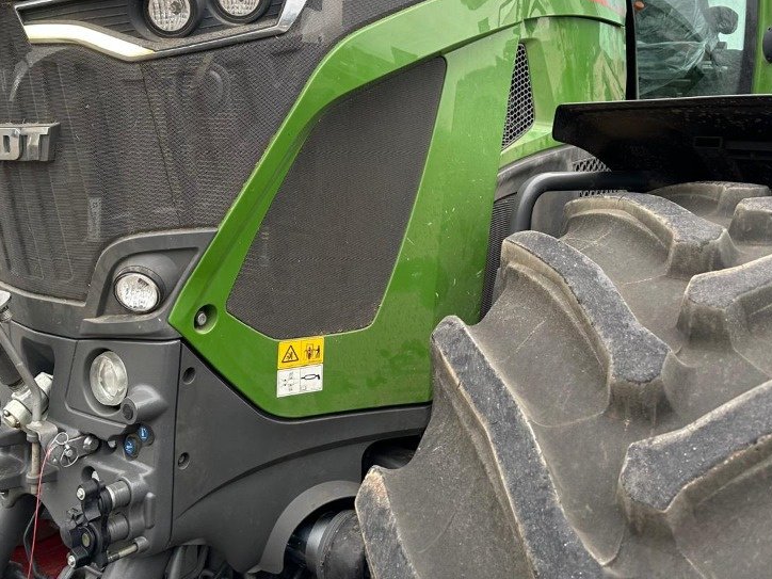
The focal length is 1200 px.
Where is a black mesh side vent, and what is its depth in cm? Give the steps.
Location: (341, 213)
Edge pixels: (273, 336), (430, 61)
Size in the image = √((430 − 273)² + (336 − 61)²) = 317 px
Actual size ≈ 77.9 cm
Distance from the camera = focal length × actual size / size in the image = 1200 × 77.9 / 317 = 294.9 cm
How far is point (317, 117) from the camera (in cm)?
283.2
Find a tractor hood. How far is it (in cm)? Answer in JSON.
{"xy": [150, 91], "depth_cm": 277.5}
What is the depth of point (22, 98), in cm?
288.8
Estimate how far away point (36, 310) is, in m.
2.996
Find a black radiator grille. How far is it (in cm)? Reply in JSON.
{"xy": [155, 115], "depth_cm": 278.5}
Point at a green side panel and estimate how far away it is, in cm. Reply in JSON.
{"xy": [449, 163], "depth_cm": 308.6}
